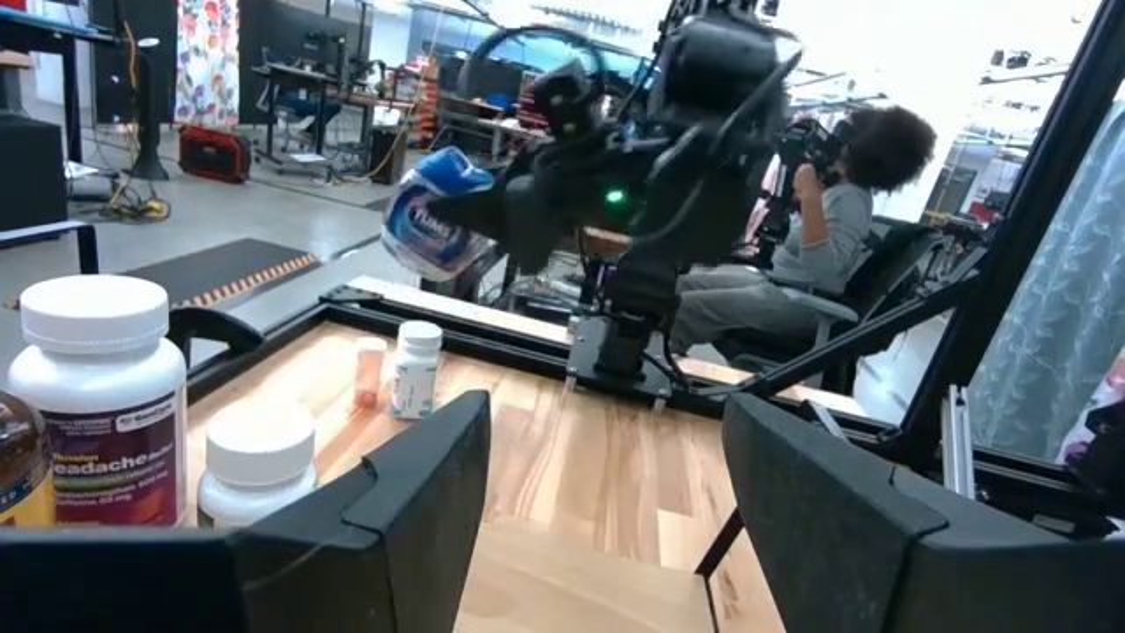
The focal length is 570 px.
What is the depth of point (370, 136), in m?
5.051
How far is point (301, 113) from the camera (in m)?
4.865
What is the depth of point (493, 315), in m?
0.798
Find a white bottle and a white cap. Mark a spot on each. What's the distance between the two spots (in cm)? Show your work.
White bottle: pixel (419, 334), depth ≈ 51.8 cm
White cap: pixel (88, 313), depth ≈ 23.7 cm
Difference in the image plane ≈ 6.9 cm
Depth difference = 51.8 − 23.7 = 28.1 cm
Straight-line distance = √(difference in the image plane² + depth difference²) = √(6.9² + 28.1²) = 28.9 cm
